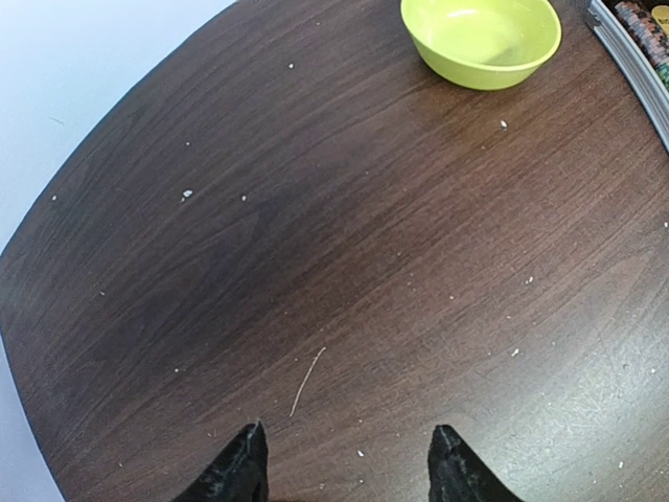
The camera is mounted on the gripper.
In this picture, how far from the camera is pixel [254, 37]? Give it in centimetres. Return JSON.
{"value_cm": 28}

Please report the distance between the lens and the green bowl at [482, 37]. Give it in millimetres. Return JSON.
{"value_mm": 228}

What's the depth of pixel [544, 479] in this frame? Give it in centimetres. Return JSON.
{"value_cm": 18}

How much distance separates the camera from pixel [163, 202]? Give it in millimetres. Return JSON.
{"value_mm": 271}

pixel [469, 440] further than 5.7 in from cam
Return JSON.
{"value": true}

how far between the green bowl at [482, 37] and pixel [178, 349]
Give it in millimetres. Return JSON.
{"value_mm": 347}

